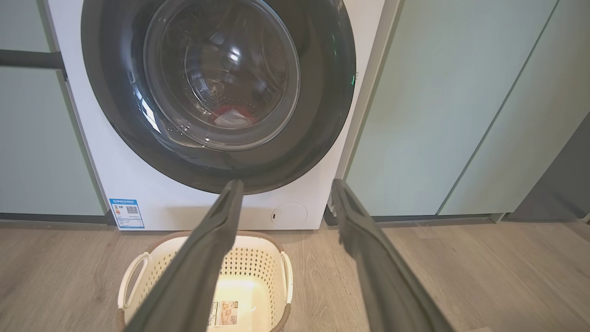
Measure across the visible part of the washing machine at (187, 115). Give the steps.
Real span ≈ 56.7 cm
Edge pixels: (77, 115), (351, 115)
Span in pixels = 351 − 77 = 274 px
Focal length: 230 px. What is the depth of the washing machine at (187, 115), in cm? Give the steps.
Distance = focal length × real span ÷ span in pixels = 230 × 56.7 ÷ 274 = 47.6 cm
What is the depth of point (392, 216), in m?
0.803
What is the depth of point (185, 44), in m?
0.441
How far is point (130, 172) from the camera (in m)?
0.544
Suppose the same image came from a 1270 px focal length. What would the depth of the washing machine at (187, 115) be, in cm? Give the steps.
Distance = focal length × real span ÷ span in pixels = 1270 × 56.7 ÷ 274 = 262.8 cm
